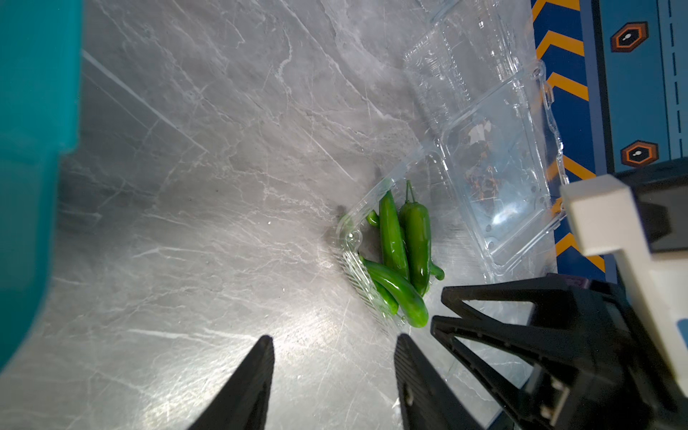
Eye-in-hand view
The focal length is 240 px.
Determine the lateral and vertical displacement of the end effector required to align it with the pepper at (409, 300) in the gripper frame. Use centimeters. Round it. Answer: 6 to the right, 7 down
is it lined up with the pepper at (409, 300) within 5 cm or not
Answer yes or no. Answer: No
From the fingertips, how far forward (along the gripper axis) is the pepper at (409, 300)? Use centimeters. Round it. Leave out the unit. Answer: 9
